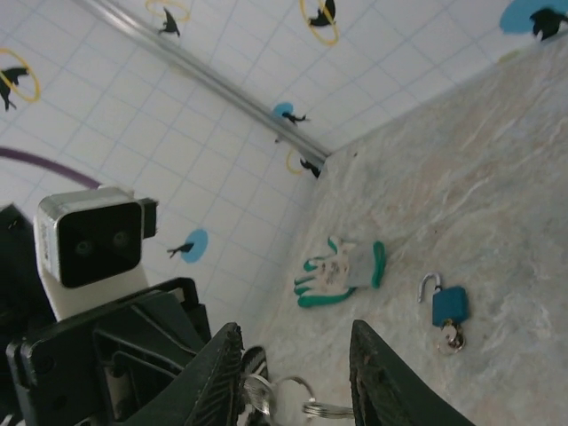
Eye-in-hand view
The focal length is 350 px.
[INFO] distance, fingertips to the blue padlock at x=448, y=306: 12.2 inches
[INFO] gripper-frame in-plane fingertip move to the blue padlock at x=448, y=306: right by 6.3 inches / down by 6.6 inches
